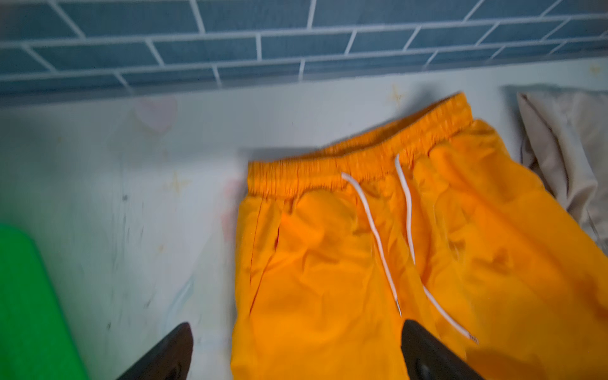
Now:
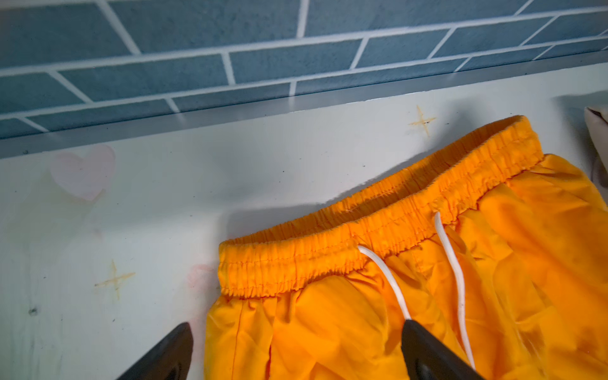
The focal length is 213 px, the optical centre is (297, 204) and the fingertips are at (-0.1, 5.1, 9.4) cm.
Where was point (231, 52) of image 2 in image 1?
[262, 35]
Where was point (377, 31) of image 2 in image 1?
[362, 26]
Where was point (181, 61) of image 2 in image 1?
[229, 40]
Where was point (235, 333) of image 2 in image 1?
[257, 215]
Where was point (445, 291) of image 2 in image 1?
[400, 210]
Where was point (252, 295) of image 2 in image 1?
[269, 194]
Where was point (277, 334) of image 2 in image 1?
[283, 222]
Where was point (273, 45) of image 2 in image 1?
[290, 32]
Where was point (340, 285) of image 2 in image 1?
[327, 196]
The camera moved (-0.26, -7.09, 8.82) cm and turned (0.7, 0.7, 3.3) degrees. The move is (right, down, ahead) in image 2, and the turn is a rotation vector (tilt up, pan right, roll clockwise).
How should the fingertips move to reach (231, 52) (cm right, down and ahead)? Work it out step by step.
Same point in image 1: (262, 35)
Lens distortion: small, but non-square pixels can throw off triangulation
Depth ~ 15.7 cm
Right of the camera ~ -4.8 cm
Down from the camera ~ -10.5 cm
From the fingertips = (right, down, depth) - fingertips = (-4.8, -10.5, 15.7) - (-0.1, 5.1, 9.4) = (-4.7, -15.6, 6.3) cm
Between the fingers? no
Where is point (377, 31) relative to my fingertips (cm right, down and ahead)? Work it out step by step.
Same point in image 1: (362, 26)
Lens distortion: small
Without the rotation = (362, 26) rotated by (-0.7, -0.7, -3.3) degrees = (348, 28)
Parallax in x = 348 - 377 = -29 px
Pixels from centre = 348 - 297 = 51 px
Depth = (focal length * move right - pixels from centre * move ahead) / parallax = (213 * (-0.26) - 51 * 8.82) / (-29) = (-55.38 - 449.82) / (-29) = -505.2 / (-29) = 17.4 cm
Right of the camera ~ 6.6 cm
Down from the camera ~ -13.2 cm
From the fingertips = (right, down, depth) - fingertips = (6.6, -13.2, 17.4) - (-0.1, 5.1, 9.4) = (6.7, -18.3, 8.0) cm
Between the fingers? no
